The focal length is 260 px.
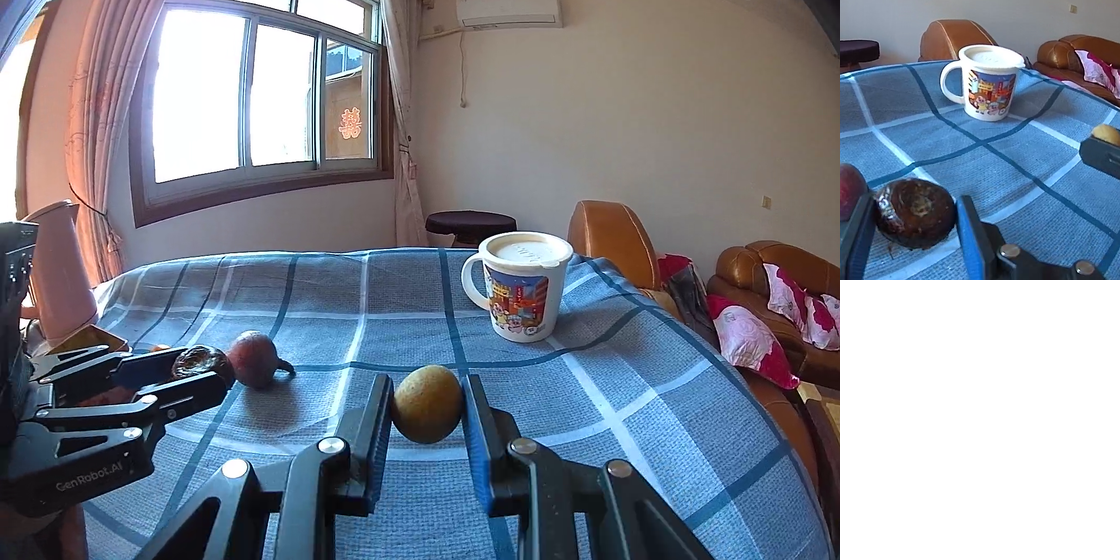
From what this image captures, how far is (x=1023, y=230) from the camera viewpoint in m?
0.22

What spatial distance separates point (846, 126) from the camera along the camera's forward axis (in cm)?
30.8

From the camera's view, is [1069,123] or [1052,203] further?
[1069,123]

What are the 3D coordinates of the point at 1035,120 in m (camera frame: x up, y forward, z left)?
(0.031, 0.399, -0.090)

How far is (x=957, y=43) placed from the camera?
126.6 centimetres

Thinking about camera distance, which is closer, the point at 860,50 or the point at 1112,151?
the point at 1112,151

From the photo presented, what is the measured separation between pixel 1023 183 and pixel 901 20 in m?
2.31

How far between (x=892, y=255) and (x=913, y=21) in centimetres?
238.3

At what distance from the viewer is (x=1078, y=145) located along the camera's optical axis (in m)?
0.35

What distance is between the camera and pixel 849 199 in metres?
0.17

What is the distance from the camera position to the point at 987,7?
2263 mm

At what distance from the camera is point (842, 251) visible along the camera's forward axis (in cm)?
7.1

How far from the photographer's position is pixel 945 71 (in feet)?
1.25

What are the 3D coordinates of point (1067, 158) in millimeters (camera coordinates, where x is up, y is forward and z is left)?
(-24, 333, -120)

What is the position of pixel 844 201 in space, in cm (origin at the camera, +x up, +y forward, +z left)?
(-4.9, 17.1, 10.2)

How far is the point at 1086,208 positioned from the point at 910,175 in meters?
0.19

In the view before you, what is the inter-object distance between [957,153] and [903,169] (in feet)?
0.24

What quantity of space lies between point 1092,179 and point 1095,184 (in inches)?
0.40

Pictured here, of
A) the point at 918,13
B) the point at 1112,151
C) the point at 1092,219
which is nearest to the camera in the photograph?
the point at 1112,151

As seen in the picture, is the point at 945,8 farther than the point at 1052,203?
Yes

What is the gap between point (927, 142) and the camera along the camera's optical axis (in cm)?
32.0

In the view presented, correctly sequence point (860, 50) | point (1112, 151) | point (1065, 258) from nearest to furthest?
point (1112, 151), point (1065, 258), point (860, 50)

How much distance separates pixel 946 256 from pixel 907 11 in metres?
2.39
